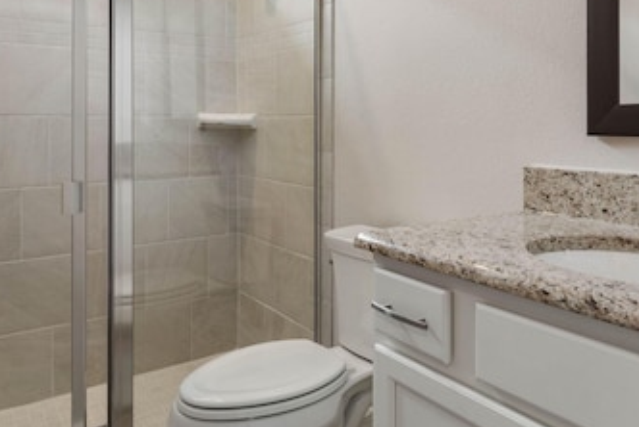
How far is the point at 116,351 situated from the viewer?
199 cm

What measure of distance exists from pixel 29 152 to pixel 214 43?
2.66ft

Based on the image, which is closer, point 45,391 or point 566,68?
point 566,68

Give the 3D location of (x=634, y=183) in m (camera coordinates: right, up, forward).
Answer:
(0.67, 0.07, 1.15)

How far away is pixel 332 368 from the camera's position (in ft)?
5.06

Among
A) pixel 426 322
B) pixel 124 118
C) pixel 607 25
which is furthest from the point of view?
pixel 124 118

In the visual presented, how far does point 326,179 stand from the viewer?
2.19 m

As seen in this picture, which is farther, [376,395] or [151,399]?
[151,399]

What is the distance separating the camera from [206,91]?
80.9 inches

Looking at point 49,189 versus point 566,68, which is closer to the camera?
point 566,68

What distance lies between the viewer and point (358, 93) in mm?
1975

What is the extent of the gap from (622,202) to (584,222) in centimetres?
9

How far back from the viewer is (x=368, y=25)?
189 cm

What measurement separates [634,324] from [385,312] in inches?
19.3

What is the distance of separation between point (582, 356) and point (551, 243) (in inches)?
14.5

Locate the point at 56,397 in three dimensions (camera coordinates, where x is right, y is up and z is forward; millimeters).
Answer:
(-705, -483, 1623)

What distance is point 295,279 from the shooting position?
2.27 meters

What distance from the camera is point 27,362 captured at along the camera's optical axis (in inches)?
64.6

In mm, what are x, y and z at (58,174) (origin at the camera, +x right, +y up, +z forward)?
(-689, 113, 1505)

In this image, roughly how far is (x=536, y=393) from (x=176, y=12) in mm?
1704

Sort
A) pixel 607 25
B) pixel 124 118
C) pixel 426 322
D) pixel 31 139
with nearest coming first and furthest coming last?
pixel 426 322
pixel 607 25
pixel 31 139
pixel 124 118

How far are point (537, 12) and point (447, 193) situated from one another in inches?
22.9

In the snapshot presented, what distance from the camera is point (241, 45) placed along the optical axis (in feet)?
6.88
